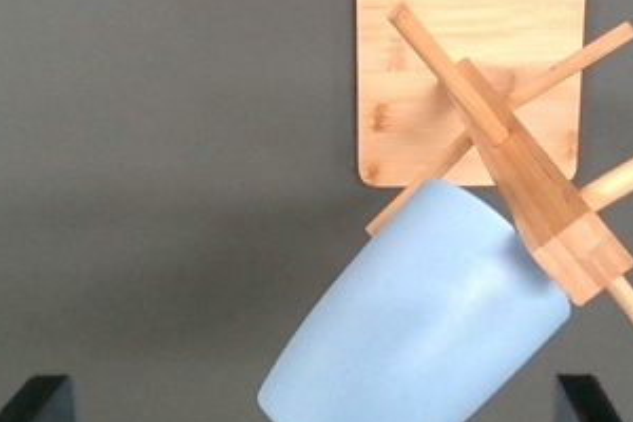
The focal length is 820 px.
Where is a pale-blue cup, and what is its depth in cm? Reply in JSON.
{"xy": [442, 307], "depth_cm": 28.1}
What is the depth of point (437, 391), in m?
0.280
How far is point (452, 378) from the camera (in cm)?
28.1
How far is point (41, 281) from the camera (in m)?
0.631
